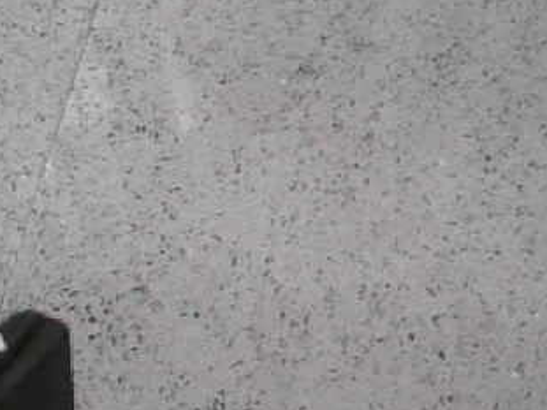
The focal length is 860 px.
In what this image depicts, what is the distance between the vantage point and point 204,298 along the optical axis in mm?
277

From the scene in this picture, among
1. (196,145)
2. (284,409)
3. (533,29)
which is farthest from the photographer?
(533,29)

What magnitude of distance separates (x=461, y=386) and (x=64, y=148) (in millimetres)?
153

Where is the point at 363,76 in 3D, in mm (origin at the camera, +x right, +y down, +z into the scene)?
(33, -47, 315)

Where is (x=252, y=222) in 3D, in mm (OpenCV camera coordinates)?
(-7, 6, 289)

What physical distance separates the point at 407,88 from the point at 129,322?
12.8cm

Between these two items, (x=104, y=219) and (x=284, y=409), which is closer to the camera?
(x=284, y=409)

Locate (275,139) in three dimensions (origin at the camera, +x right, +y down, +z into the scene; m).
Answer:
(0.001, -0.023, 0.303)

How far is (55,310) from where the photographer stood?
0.907 ft

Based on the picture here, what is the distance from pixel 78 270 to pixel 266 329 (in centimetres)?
6.4

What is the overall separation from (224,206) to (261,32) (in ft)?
0.24

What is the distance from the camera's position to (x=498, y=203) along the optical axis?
11.43 inches

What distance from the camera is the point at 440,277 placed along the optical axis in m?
0.28

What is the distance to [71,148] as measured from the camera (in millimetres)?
303

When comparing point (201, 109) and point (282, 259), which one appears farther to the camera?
point (201, 109)

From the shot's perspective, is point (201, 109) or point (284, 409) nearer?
point (284, 409)

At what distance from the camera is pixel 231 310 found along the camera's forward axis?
0.28 meters

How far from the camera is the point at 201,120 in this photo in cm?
30.7

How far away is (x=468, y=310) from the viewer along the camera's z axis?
10.76 inches

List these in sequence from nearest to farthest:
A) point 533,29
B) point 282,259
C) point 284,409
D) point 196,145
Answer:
1. point 284,409
2. point 282,259
3. point 196,145
4. point 533,29

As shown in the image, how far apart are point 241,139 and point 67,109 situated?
6.4 centimetres

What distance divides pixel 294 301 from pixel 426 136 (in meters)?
0.08

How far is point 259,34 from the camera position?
12.76 inches
